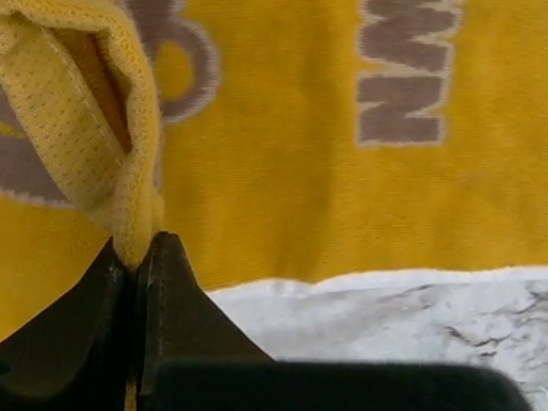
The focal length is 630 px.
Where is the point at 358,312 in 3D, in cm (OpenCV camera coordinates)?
(3.4, 4.5, 27.9)

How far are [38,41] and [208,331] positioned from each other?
0.07m

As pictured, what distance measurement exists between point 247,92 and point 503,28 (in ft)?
0.32

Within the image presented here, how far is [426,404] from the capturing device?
35 millimetres

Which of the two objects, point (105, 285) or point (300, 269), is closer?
point (105, 285)

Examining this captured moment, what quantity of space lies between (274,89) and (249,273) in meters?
0.07

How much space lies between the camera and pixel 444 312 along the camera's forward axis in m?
0.29

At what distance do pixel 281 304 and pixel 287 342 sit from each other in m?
0.02

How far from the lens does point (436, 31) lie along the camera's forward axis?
24.0cm

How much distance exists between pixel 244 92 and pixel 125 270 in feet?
0.41

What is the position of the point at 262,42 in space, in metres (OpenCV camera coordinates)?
(-0.005, -0.058, 0.223)

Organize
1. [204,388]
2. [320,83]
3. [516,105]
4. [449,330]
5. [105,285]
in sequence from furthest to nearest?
[449,330] > [516,105] > [320,83] > [105,285] > [204,388]

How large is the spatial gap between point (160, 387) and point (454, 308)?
0.27m

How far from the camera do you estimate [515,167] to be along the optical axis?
0.868 ft

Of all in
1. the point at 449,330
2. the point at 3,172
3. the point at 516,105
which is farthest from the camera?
the point at 449,330

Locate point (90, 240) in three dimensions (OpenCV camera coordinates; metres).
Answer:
(-0.063, 0.012, 0.210)

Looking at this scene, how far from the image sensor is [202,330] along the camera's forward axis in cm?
8.8

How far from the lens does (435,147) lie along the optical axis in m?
0.25

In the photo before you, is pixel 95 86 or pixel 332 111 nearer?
pixel 95 86

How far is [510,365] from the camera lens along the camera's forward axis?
12.14 inches

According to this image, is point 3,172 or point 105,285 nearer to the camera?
point 105,285

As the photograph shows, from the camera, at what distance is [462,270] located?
276 mm

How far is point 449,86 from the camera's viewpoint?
0.25 metres
